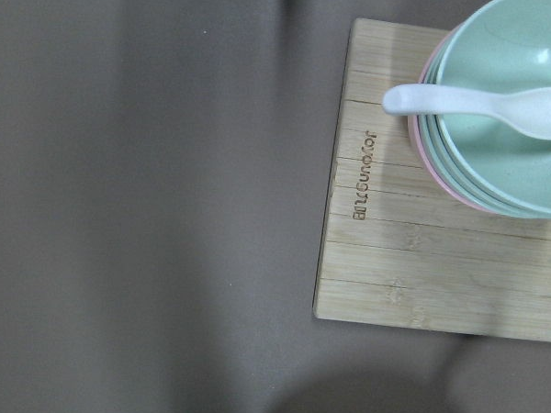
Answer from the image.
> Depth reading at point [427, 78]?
26.4 centimetres
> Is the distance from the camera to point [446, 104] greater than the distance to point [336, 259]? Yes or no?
No
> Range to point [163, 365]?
35.6 centimetres
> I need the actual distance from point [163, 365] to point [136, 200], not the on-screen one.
14.0 centimetres
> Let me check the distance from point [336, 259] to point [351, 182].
6.3 centimetres
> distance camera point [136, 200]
34.3 centimetres
